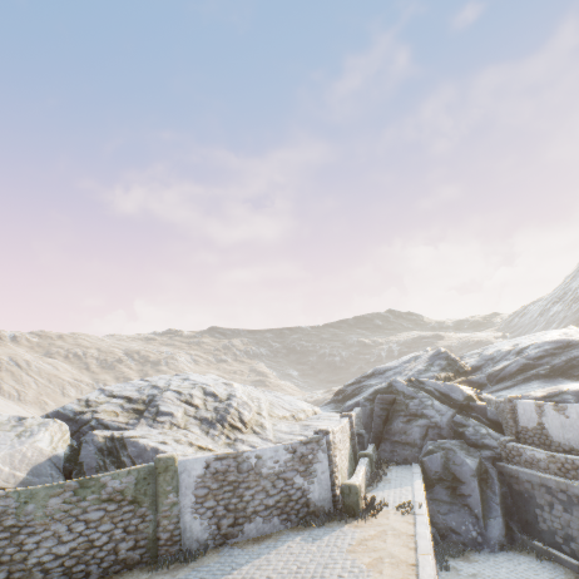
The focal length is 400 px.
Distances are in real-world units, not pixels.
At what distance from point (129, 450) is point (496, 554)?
16.3m

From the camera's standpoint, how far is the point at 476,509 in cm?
1801

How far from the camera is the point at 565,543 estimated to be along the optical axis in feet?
49.0

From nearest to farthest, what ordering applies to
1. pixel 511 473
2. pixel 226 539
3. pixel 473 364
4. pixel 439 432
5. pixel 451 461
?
pixel 226 539
pixel 511 473
pixel 451 461
pixel 439 432
pixel 473 364

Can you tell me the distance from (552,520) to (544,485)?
1375 mm

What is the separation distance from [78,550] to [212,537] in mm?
3956

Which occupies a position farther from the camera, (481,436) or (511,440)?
(481,436)

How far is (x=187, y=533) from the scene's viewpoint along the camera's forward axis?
13.1 meters

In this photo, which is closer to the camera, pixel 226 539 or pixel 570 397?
pixel 226 539

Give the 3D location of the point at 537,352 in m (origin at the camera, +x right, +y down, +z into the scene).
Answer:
(18.96, 4.99, 28.97)

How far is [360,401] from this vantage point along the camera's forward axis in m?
27.3

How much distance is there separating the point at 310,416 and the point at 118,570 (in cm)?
1663

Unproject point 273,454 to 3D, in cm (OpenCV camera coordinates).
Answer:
(-53, 622, 1466)

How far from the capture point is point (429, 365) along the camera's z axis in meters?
29.9

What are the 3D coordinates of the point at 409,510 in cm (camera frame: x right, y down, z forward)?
(451, 836, 1423)

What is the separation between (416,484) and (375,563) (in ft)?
24.1

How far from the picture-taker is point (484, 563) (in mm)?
15885

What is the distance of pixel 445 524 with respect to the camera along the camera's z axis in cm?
1802

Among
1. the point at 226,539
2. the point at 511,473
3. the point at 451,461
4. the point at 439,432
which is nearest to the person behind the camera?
the point at 226,539

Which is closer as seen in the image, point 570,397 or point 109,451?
point 109,451

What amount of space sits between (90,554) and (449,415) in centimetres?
1781

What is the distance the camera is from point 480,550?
1703 cm

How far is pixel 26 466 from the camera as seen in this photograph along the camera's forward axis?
49.1 feet
